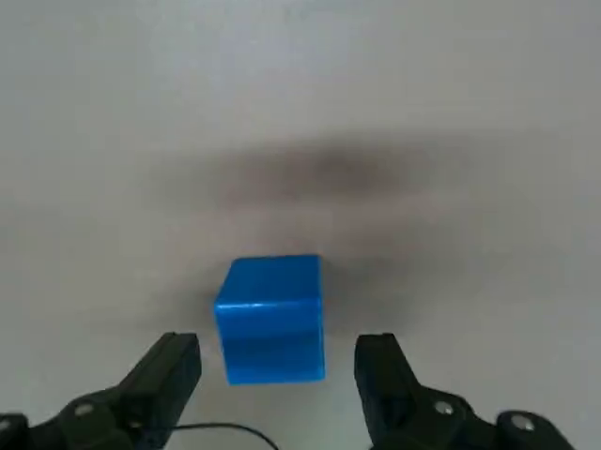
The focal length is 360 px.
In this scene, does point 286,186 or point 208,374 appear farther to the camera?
point 208,374

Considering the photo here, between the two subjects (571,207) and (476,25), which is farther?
(571,207)

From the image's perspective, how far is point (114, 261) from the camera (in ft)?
0.698

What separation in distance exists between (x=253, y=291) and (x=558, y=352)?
205mm

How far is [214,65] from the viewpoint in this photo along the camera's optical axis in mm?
173

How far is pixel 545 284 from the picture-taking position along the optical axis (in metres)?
0.215

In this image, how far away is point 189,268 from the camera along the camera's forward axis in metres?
0.214

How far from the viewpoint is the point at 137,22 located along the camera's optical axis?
0.167 metres

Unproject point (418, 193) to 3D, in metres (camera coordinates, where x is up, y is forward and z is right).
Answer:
(0.019, 0.195, 0.062)

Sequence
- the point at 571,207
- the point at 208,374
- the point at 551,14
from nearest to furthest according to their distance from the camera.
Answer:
the point at 551,14
the point at 571,207
the point at 208,374

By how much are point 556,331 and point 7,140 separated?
0.336 m

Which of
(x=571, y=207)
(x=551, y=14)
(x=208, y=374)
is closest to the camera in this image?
(x=551, y=14)

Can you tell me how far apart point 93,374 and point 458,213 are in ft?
0.843

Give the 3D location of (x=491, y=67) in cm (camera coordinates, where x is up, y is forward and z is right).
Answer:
(7.7, 17.2, 9.0)

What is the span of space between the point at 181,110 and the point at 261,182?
0.176 ft

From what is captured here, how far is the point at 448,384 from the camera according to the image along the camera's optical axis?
9.63 inches

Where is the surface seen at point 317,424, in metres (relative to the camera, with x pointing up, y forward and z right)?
(-0.141, 0.260, 0.010)

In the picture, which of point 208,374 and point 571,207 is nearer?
point 571,207

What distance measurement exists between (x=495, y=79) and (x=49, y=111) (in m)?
0.222

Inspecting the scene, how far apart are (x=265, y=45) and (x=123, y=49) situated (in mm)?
68

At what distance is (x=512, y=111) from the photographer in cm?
17.9

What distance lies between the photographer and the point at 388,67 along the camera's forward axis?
0.173 m

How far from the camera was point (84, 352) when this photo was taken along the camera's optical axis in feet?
0.782
